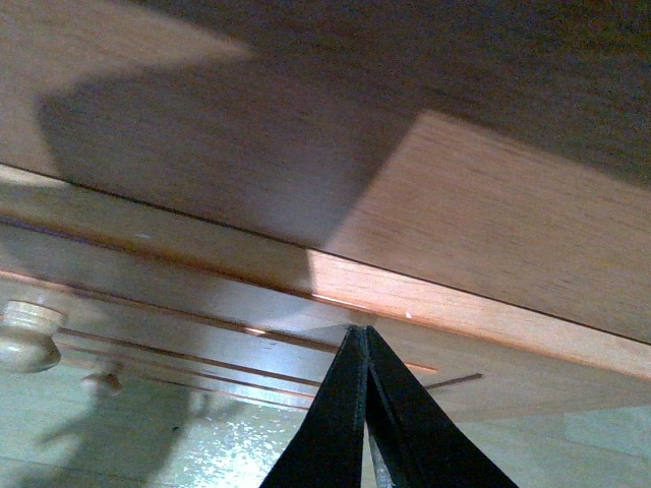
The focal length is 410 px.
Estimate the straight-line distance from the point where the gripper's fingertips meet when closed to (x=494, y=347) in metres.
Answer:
0.038

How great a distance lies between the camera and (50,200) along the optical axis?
0.077 m

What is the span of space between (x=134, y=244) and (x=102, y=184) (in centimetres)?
1.3

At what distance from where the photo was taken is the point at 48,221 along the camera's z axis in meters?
0.076

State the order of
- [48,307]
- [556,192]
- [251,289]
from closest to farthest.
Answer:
[556,192], [251,289], [48,307]

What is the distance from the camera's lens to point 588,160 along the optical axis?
0.187 feet

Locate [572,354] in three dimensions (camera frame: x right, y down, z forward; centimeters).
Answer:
(6.6, 2.8, 10.8)

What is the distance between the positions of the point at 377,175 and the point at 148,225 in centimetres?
4.7

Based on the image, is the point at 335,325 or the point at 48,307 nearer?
the point at 335,325

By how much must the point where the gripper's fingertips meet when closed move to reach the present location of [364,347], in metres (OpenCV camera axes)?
(0.000, -0.002, -0.014)

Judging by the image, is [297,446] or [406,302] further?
[406,302]

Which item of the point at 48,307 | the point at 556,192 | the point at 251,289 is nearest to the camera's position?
the point at 556,192

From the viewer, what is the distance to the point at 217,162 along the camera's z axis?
0.064 m

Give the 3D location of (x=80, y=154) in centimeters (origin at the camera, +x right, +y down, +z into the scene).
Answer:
(-4.2, -1.6, 6.8)

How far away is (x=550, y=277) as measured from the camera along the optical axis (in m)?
0.086

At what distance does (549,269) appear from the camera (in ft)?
0.273

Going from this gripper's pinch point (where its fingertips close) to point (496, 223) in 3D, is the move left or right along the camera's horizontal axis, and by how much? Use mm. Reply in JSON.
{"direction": "right", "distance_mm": 22}

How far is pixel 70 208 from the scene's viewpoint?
77mm

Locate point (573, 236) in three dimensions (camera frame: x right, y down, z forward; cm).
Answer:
(4.4, -0.2, 7.2)

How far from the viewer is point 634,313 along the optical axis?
97 mm

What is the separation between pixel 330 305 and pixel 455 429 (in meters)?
0.038

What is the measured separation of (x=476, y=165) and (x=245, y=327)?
8.5 centimetres

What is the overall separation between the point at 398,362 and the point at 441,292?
0.081 feet

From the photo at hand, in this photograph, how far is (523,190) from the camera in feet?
0.207

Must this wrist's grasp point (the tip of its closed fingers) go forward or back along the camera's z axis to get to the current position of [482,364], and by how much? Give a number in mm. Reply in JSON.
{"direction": "forward", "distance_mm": 25}

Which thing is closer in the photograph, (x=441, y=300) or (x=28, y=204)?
(x=28, y=204)

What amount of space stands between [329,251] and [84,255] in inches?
2.01
